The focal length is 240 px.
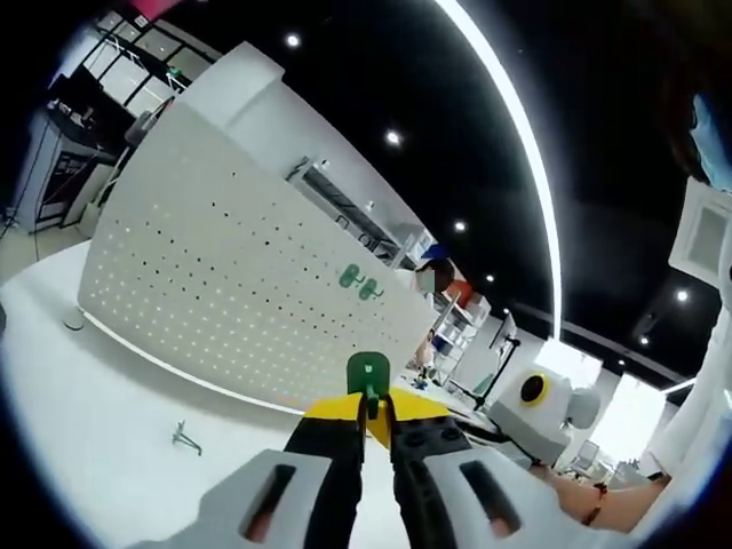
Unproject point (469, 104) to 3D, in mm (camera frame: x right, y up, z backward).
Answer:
(932, 1677, -1722)

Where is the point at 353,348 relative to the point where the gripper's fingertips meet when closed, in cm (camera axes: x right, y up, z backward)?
(-3.5, -9.0, -36.3)

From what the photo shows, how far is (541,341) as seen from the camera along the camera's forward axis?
4635 mm

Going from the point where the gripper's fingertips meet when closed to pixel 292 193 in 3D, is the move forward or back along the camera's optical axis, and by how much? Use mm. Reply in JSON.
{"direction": "forward", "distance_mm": 210}

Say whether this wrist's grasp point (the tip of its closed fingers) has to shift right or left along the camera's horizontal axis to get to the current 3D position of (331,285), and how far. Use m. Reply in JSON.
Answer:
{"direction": "left", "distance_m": 0.068}

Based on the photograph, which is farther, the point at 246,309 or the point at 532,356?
the point at 532,356

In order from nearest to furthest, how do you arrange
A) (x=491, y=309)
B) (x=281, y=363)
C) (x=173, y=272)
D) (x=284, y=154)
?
(x=173, y=272), (x=281, y=363), (x=284, y=154), (x=491, y=309)

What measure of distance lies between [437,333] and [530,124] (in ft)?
11.255

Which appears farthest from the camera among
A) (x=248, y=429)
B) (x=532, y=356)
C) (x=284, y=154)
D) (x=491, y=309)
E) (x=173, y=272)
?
(x=491, y=309)

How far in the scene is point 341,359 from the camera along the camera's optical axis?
47.9cm

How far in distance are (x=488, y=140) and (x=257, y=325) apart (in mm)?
2638

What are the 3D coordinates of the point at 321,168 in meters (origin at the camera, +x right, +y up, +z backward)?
(-0.473, 1.055, -2.086)

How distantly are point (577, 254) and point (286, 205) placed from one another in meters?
3.599

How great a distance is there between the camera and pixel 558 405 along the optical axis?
0.114 metres

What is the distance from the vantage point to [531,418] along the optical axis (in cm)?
12.4

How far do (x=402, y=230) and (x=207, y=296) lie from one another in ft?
10.513

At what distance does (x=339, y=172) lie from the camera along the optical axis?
280.3 centimetres

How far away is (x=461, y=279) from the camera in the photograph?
4.976 metres

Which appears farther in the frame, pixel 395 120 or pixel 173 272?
pixel 395 120

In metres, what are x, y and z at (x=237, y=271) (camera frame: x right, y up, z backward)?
(-0.201, 0.013, -0.322)

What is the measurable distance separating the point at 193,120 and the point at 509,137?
2.559 m

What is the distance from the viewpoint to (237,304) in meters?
0.334

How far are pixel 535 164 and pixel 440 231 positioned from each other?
272.4cm

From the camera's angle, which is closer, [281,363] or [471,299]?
[281,363]

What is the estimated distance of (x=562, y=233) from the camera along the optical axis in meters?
2.340

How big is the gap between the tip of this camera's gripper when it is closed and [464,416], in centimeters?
10.3

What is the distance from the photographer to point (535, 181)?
1.533 meters
